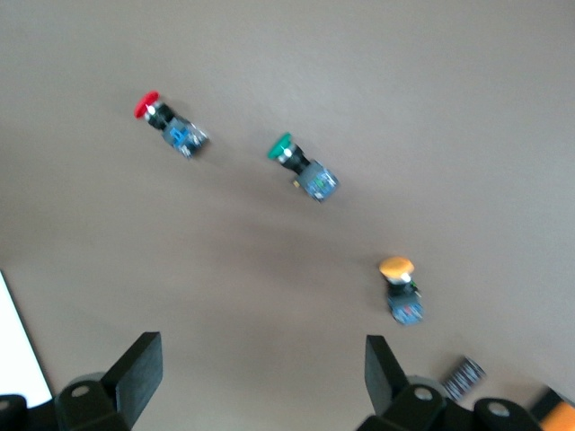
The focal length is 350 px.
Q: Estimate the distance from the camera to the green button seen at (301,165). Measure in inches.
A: 15.8
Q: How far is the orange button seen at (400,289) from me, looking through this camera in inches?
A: 17.1
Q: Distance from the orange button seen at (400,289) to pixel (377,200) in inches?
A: 4.5
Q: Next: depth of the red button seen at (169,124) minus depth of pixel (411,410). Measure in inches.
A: 11.2
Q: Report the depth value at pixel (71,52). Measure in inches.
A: 15.6
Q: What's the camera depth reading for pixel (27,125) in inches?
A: 16.4
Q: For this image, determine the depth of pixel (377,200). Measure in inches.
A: 17.0
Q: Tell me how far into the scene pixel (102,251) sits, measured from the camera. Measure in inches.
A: 17.9
